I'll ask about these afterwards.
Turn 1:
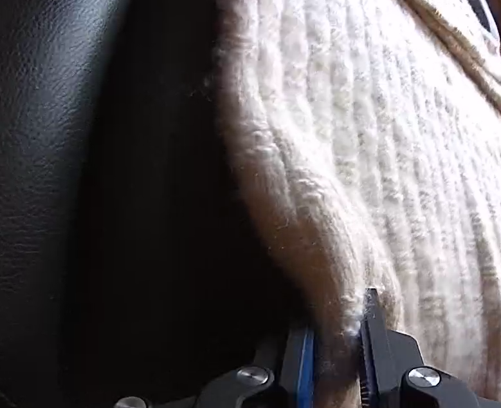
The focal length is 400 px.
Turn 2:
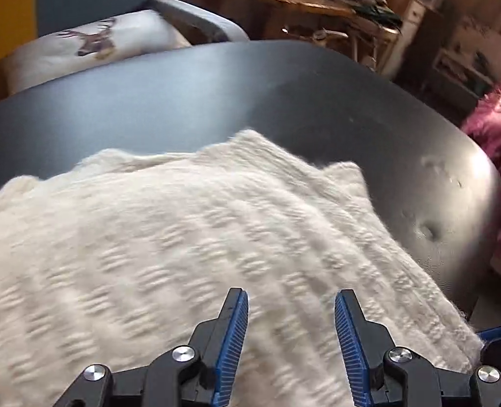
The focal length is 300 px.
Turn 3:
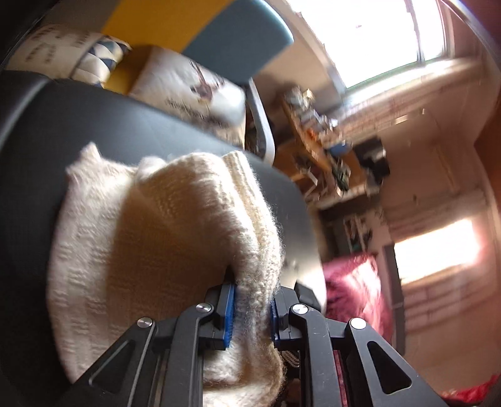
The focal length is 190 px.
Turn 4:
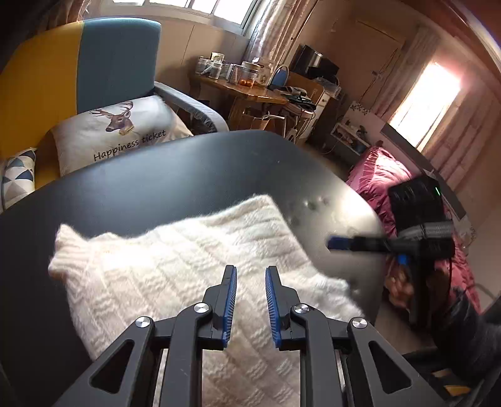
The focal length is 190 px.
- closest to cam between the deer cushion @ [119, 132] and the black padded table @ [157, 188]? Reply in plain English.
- The black padded table is nearer the lens.
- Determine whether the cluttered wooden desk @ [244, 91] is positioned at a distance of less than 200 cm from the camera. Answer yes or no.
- Yes.
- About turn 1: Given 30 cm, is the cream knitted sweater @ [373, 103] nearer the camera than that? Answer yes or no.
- Yes.
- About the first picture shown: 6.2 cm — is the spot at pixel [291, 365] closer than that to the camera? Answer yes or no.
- No.
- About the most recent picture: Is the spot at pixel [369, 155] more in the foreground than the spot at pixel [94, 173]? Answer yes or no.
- No.
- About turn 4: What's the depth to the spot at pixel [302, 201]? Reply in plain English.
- Its depth is about 40.7 cm.
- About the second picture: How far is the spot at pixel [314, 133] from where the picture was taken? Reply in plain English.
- It's roughly 35.0 cm from the lens.
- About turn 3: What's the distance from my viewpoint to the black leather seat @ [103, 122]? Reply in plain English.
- The camera is 21.0 cm from the black leather seat @ [103, 122].
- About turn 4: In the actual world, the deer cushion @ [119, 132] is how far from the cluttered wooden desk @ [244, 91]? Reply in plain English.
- Best guess: 69.2 cm.
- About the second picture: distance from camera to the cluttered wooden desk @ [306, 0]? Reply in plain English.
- I'd say 98.6 cm.
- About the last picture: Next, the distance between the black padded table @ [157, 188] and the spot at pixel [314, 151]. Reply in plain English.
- Straight line: 209.7 cm.
